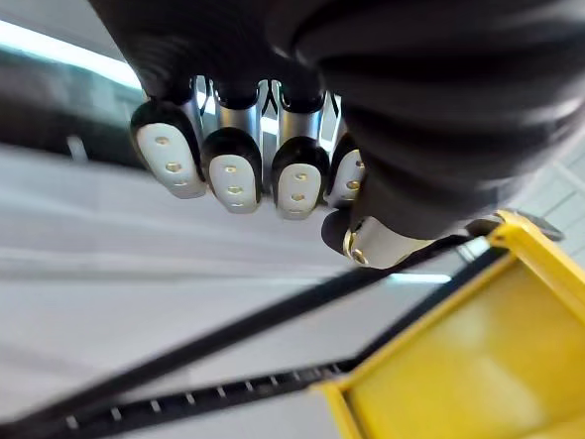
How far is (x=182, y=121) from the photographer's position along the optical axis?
0.10 meters

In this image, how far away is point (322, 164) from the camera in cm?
10.4

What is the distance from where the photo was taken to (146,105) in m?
0.10

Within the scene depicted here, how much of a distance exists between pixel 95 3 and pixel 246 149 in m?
0.05

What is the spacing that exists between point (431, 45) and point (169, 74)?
0.220 ft

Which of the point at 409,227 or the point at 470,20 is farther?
the point at 409,227

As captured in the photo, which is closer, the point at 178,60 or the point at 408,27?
the point at 408,27

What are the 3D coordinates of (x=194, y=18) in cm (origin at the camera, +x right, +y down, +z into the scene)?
(-2.1, -4.3, 6.6)

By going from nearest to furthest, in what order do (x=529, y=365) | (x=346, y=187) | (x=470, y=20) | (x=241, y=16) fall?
(x=470, y=20), (x=241, y=16), (x=346, y=187), (x=529, y=365)

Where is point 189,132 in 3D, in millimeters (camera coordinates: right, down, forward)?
(-34, -29, 102)

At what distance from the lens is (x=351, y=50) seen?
0.05m

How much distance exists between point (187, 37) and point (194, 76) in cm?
1.8

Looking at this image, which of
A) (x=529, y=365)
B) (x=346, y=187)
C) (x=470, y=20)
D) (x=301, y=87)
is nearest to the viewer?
(x=470, y=20)

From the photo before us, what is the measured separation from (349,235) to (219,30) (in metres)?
0.08

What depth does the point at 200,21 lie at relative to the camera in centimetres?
6.6

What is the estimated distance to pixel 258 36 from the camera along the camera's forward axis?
0.07 meters

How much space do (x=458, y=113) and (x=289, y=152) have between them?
65 mm

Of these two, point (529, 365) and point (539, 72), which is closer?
point (539, 72)

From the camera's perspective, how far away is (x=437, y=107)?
4.9 centimetres

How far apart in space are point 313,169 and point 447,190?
48 millimetres

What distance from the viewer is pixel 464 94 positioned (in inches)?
1.80

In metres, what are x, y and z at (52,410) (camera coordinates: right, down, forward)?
(-0.197, 0.157, 0.250)

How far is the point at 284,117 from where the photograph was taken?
104 millimetres
